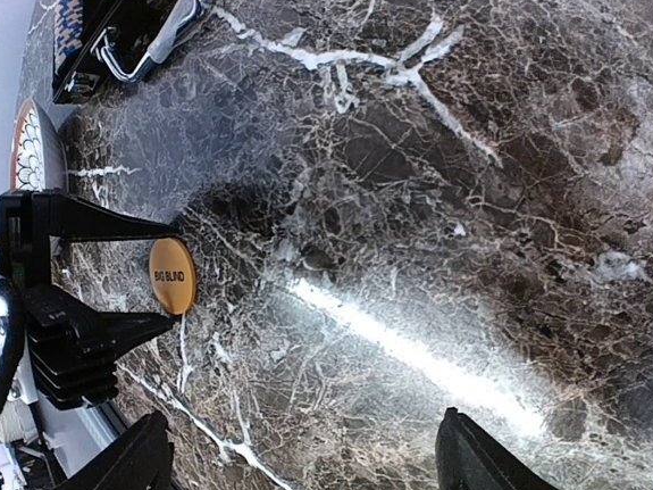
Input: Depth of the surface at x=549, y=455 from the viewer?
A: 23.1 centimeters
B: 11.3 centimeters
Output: B
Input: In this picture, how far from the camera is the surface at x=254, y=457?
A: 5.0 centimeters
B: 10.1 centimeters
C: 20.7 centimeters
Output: C
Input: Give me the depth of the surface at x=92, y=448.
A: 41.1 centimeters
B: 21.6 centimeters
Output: A
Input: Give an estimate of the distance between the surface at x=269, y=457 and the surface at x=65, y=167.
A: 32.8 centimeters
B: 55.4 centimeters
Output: A
